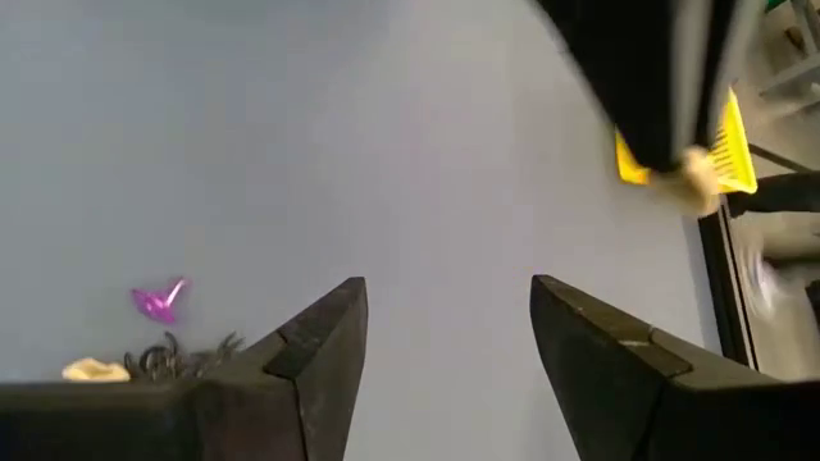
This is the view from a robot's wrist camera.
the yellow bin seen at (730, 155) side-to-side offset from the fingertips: 28 centimeters to the right
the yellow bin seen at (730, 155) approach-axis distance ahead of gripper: 28 centimeters
